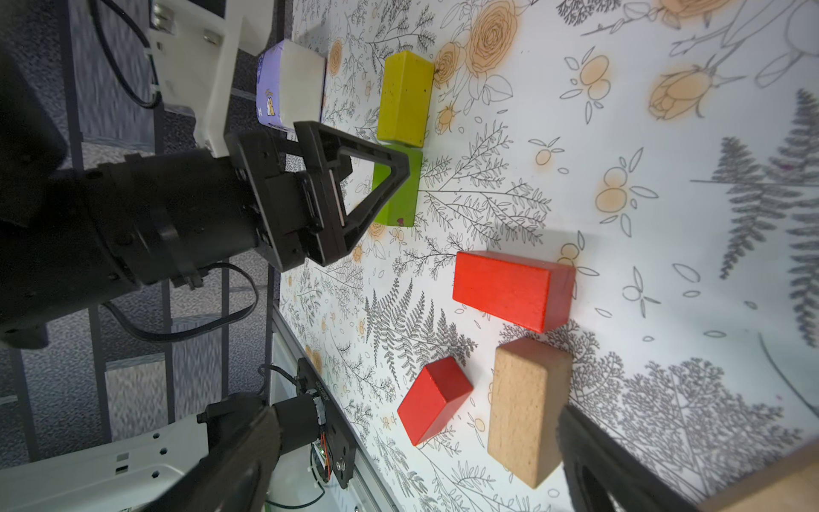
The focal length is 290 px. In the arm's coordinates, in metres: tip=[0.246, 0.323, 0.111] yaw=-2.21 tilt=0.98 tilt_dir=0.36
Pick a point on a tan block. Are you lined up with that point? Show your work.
Tan block: at (533, 368)
Spot straight below the gripper: (532, 369)
Gap right in the picture ≈ 0.001 m
Gap up in the picture ≈ 0.001 m
Picture right, in the arm's axes = (cos(yaw), sin(yaw)) = (cos(-2.21), sin(-2.21)) = (-0.597, -0.803)
Picture up, in the arm's axes = (-sin(yaw), cos(yaw)) = (0.803, -0.597)
Move = gap right * picture right + gap up * picture up = 0.001 * (-0.597, -0.803) + 0.001 * (0.803, -0.597) = (0.000, -0.001) m
Goal = tip + move = (0.246, 0.323) + (0.000, -0.001) = (0.246, 0.322) m
Length of the move = sqrt(0.000^2 + (-0.001)^2) = 0.001 m
Lined up (within 0.02 m)? 0.001 < 0.02, so yes
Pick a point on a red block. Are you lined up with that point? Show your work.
Red block: at (518, 289)
Spot straight below the gripper: (532, 369)
Gap right in the picture ≈ -0.006 m
Gap up in the picture ≈ 0.037 m
Picture right, in the arm's axes = (cos(yaw), sin(yaw)) = (cos(-2.21), sin(-2.21)) = (-0.597, -0.803)
Picture up, in the arm's axes = (-sin(yaw), cos(yaw)) = (0.803, -0.597)
Move = gap right * picture right + gap up * picture up = -0.006 * (-0.597, -0.803) + 0.037 * (0.803, -0.597) = (0.033, -0.017) m
Goal = tip + move = (0.246, 0.323) + (0.033, -0.017) = (0.279, 0.306) m
Length of the move = sqrt(0.033^2 + (-0.017)^2) = 0.037 m
Lined up (within 0.02 m)? 0.037 >= 0.02, so no
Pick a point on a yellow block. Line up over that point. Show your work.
Yellow block: at (408, 71)
Spot straight below the gripper: (532, 369)
Gap right in the picture ≈ -0.100 m
Gap up in the picture ≈ 0.183 m
Picture right, in the arm's axes = (cos(yaw), sin(yaw)) = (cos(-2.21), sin(-2.21)) = (-0.597, -0.803)
Picture up, in the arm's axes = (-sin(yaw), cos(yaw)) = (0.803, -0.597)
Move = gap right * picture right + gap up * picture up = -0.100 * (-0.597, -0.803) + 0.183 * (0.803, -0.597) = (0.207, -0.029) m
Goal = tip + move = (0.246, 0.323) + (0.207, -0.029) = (0.453, 0.294) m
Length of the move = sqrt(0.207^2 + (-0.029)^2) = 0.209 m
Lined up to begin with (within 0.02 m)? 0.209 >= 0.02, so no
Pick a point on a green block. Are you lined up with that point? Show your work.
Green block: at (396, 214)
Spot straight below the gripper: (532, 369)
Gap right in the picture ≈ -0.124 m
Gap up in the picture ≈ 0.085 m
Picture right, in the arm's axes = (cos(yaw), sin(yaw)) = (cos(-2.21), sin(-2.21)) = (-0.597, -0.803)
Picture up, in the arm's axes = (-sin(yaw), cos(yaw)) = (0.803, -0.597)
Move = gap right * picture right + gap up * picture up = -0.124 * (-0.597, -0.803) + 0.085 * (0.803, -0.597) = (0.142, 0.049) m
Goal = tip + move = (0.246, 0.323) + (0.142, 0.049) = (0.388, 0.372) m
Length of the move = sqrt(0.142^2 + 0.049^2) = 0.150 m
Lined up (within 0.02 m)? 0.150 >= 0.02, so no
